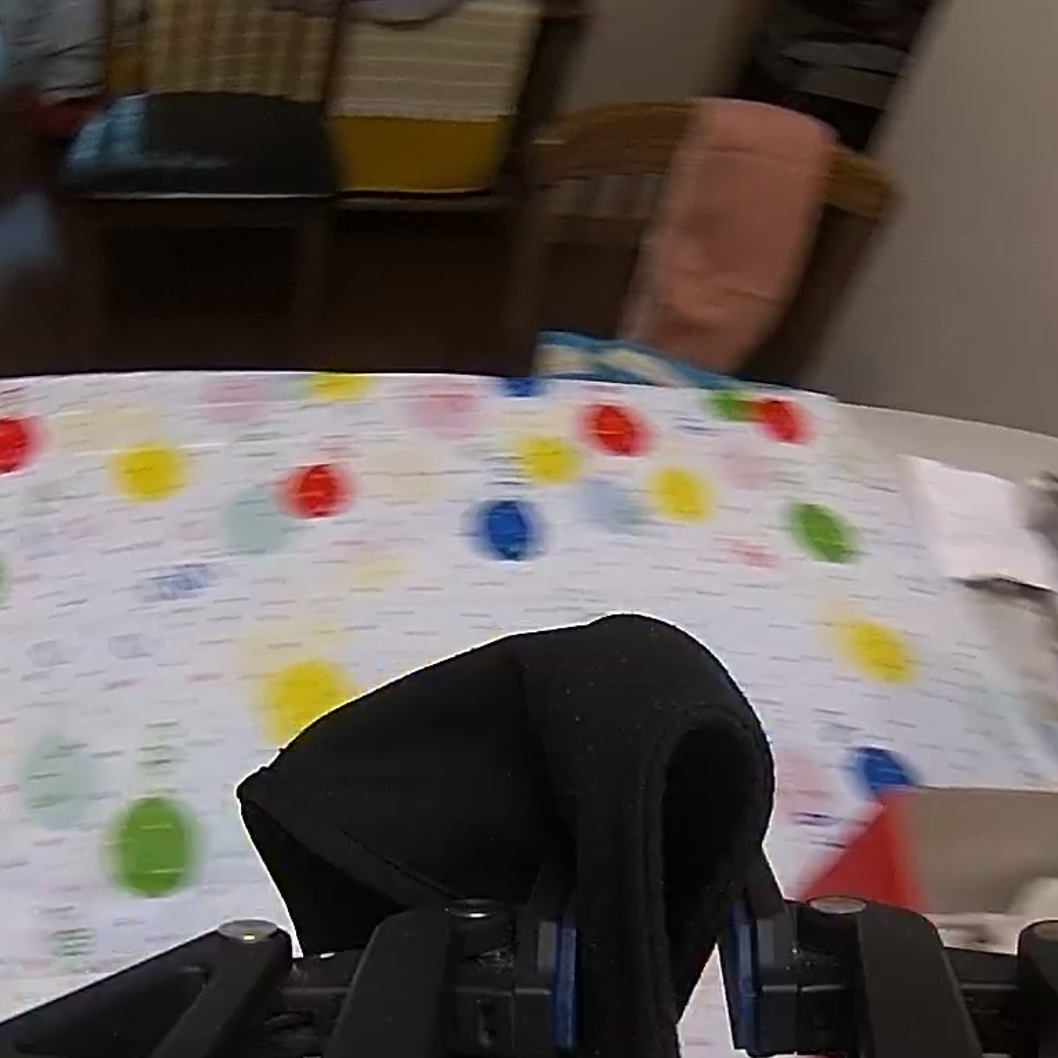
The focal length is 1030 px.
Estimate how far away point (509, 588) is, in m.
0.527
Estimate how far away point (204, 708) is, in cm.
42.9
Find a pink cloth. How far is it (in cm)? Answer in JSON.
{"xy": [743, 194], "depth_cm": 103.0}
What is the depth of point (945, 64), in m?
0.978
